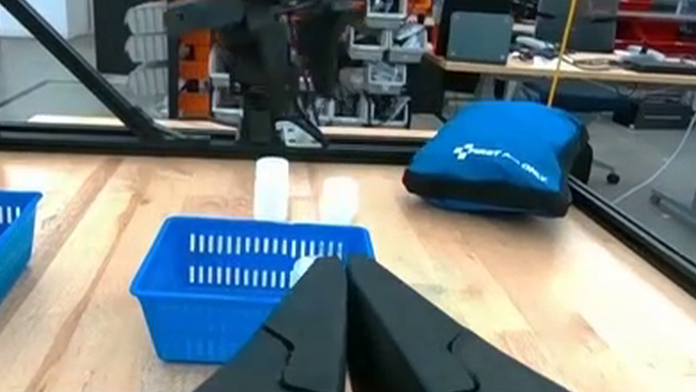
Query: Tell me if point (492, 195) is beyond 100 cm from the camera.
A) No
B) Yes
Result: A
Query: Is it the case that point (394, 45) lies farther from the camera than point (113, 173)?
A) No
B) Yes
Result: B
Query: Which of point (558, 193) or point (364, 378) is the shorter distance from the camera?
A) point (558, 193)
B) point (364, 378)
Result: B
